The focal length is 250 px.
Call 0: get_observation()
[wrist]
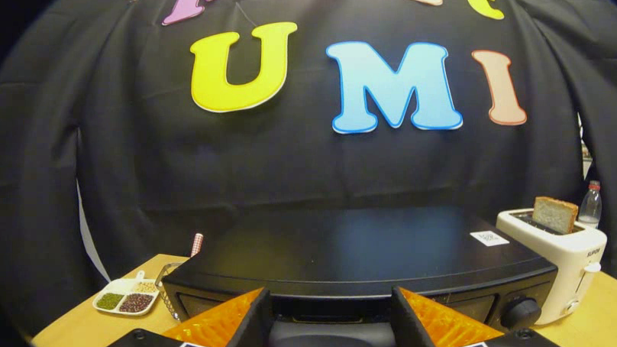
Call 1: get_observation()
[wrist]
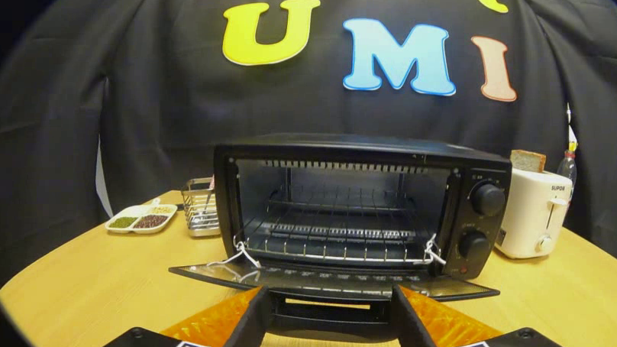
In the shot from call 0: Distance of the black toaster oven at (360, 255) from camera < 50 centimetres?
Yes.

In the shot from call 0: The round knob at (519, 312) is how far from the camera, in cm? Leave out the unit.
10.8

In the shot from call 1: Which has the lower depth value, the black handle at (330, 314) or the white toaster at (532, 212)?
black handle

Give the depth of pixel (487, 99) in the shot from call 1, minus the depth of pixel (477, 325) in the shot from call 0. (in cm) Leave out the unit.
55.6

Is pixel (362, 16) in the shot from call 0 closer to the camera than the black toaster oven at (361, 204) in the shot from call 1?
No.

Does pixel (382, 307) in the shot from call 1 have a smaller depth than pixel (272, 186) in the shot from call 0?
Yes.

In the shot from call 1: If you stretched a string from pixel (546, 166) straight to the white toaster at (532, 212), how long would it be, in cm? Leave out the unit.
65.4

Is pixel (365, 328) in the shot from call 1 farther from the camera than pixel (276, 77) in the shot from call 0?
No.

